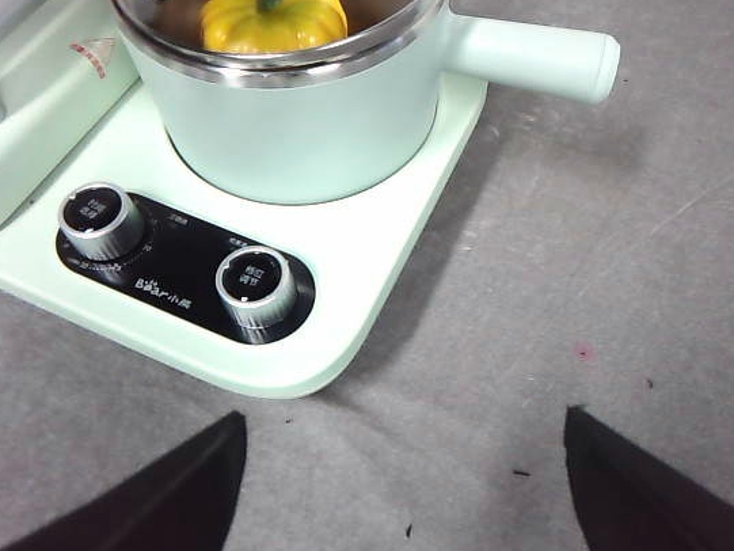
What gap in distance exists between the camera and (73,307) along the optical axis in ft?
0.968

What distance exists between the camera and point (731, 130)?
41.0cm

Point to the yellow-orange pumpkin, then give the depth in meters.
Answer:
(274, 12), 0.319 meters

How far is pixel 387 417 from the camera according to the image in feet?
1.048

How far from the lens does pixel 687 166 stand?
1.299 ft

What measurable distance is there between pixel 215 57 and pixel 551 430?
0.777 ft

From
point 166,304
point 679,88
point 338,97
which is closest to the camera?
point 338,97

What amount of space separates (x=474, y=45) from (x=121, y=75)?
0.198 m

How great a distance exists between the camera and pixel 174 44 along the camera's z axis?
0.823ft

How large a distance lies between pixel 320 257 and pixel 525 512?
0.160m

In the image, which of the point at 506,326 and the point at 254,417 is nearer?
the point at 254,417

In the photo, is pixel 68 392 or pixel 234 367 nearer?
pixel 234 367

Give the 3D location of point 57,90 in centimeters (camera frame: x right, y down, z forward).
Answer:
(-15.6, -9.4, 32.3)

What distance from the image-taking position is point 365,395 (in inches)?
12.83

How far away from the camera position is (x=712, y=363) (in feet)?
1.071

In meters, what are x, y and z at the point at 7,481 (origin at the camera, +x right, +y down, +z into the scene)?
(-0.176, 0.101, 0.311)

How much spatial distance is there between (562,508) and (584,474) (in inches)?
8.33

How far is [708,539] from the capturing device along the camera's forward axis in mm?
72
